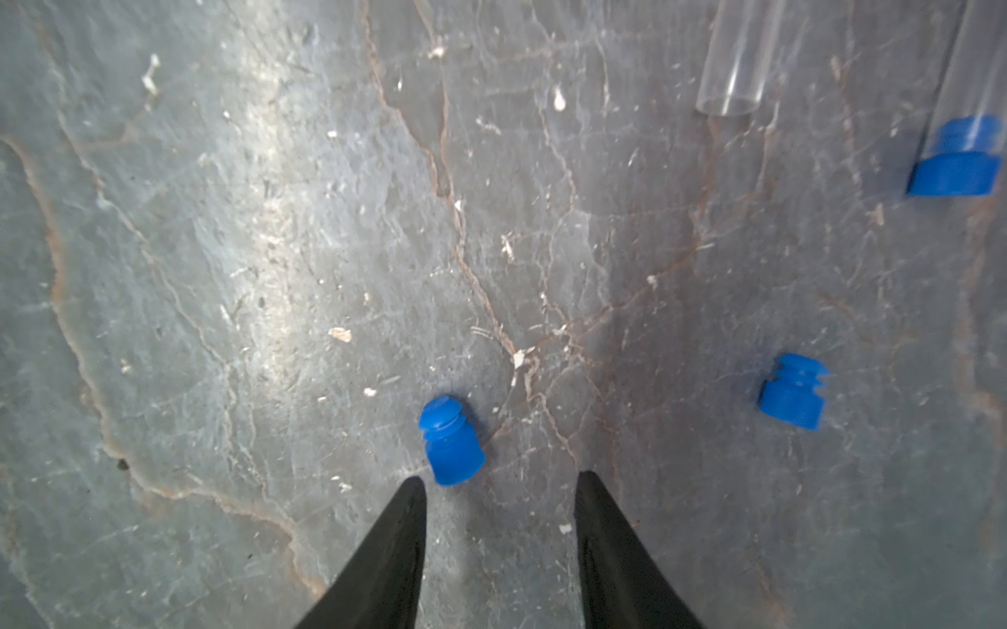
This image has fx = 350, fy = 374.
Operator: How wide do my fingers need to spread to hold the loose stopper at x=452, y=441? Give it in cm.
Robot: about 1.7 cm
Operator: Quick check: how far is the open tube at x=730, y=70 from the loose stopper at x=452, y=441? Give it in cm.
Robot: about 12.9 cm
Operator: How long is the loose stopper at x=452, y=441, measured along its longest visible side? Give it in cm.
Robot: about 2.5 cm
